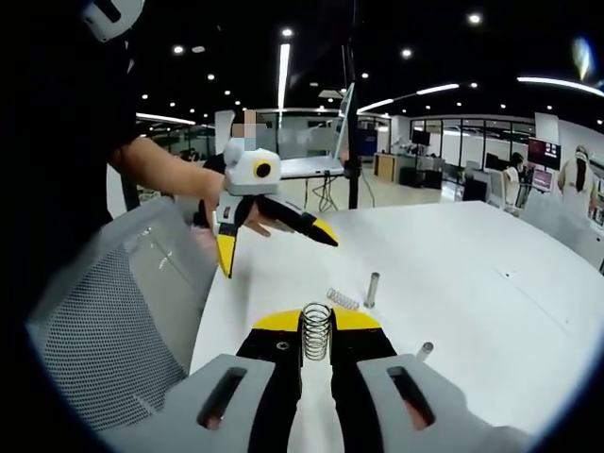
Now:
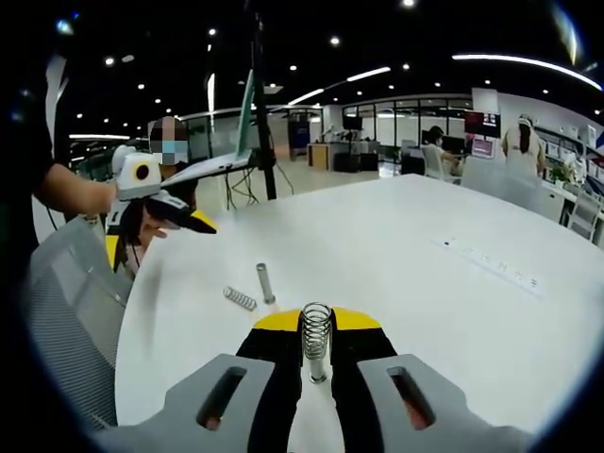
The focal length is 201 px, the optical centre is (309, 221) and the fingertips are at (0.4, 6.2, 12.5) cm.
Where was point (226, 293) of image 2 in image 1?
[328, 293]
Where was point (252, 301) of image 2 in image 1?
[355, 304]
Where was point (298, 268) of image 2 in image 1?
[391, 279]
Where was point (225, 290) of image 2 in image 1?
[328, 291]
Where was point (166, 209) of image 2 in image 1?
[282, 211]
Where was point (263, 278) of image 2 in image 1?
[373, 286]
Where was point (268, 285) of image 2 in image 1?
[374, 292]
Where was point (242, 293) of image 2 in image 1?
[345, 296]
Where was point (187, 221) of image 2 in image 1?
[305, 228]
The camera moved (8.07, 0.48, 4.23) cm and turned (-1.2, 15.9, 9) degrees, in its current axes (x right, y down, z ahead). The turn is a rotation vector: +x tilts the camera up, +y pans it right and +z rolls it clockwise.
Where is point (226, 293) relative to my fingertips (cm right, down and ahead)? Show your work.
Match in image 1: (328, 293)
Lens distortion: too large to triangulate
Depth ≈ 25.0 cm
Right of the camera ≈ -11.7 cm
Down from the camera ≈ 9.9 cm
Offset = (right, down, depth) − fingertips = (-11.7, 9.9, 25.0) − (0.4, 6.2, 12.5) = (-12.1, 3.7, 12.5) cm
Between the fingers? no
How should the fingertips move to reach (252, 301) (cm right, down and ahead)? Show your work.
Match in image 1: (355, 304)
Lens distortion: too large to triangulate
Depth ≈ 23.6 cm
Right of the camera ≈ -7.4 cm
Down from the camera ≈ 10.2 cm
Offset = (right, down, depth) − fingertips = (-7.4, 10.2, 23.6) − (0.4, 6.2, 12.5) = (-7.8, 4.0, 11.1) cm
Between the fingers? no
